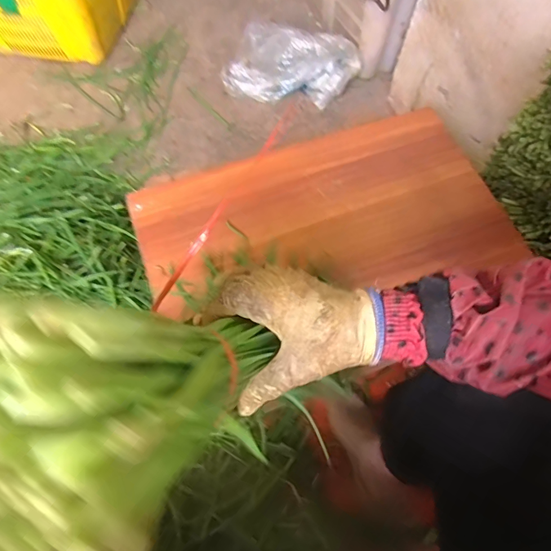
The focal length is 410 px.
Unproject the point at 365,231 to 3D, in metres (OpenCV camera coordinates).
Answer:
(0.138, -0.067, 0.635)

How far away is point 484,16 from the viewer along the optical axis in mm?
755

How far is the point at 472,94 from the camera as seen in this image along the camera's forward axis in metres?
0.848

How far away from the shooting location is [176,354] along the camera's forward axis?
0.650 feet

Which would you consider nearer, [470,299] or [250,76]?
[470,299]

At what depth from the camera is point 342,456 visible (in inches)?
29.32

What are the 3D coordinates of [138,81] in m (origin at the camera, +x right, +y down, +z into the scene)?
(-0.405, -0.572, 1.221)

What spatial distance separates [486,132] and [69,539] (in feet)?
3.161

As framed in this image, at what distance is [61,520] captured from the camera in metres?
0.129

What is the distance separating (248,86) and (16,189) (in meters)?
0.657

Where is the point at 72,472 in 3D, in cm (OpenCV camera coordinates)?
(-6.5, 6.3, 13.2)

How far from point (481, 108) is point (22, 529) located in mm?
968

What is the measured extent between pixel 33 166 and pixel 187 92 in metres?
0.469

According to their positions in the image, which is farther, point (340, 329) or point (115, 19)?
point (115, 19)

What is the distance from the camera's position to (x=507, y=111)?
31.23 inches

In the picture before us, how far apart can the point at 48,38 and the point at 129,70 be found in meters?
0.234

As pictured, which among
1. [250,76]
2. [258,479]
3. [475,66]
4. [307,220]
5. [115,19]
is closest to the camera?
[307,220]

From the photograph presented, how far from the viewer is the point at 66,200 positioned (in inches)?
37.80

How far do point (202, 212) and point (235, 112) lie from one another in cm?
63.8

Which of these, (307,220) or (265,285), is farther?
(307,220)

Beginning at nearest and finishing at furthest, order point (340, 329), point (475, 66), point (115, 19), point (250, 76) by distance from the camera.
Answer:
point (340, 329) < point (475, 66) < point (250, 76) < point (115, 19)

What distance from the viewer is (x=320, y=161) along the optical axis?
68.9 cm

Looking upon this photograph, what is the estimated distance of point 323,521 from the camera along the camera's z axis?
71.1 cm
